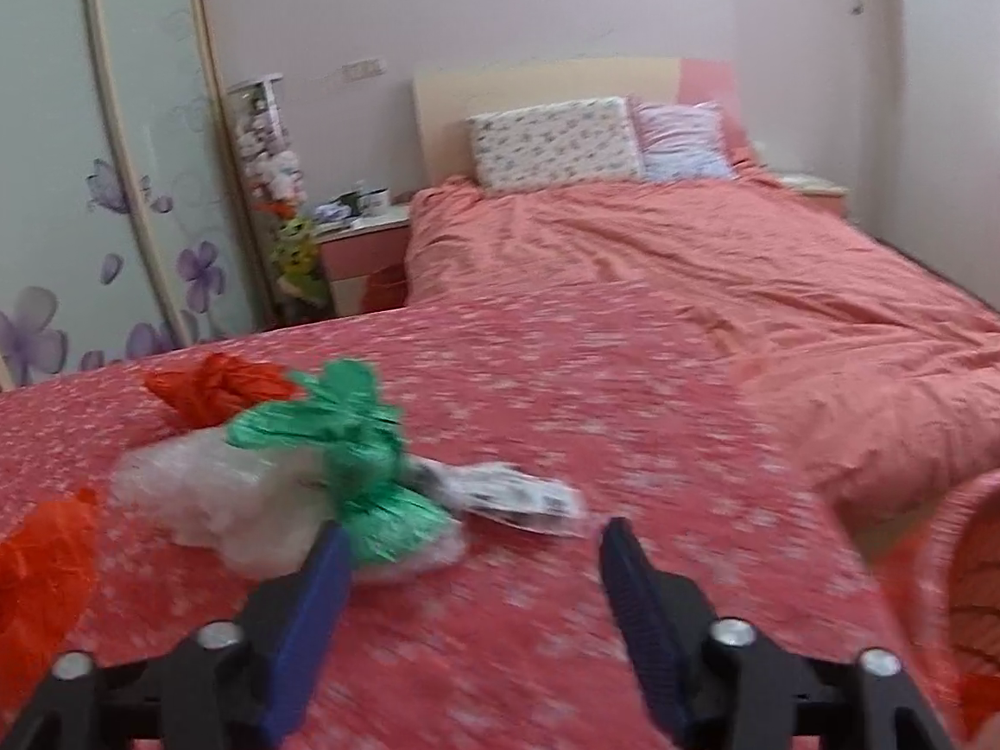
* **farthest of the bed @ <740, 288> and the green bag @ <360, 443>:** the bed
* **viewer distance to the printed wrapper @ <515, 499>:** 9.7 inches
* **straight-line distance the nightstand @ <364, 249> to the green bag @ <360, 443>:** 76.4 inches
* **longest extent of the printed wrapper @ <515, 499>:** 3.3 inches
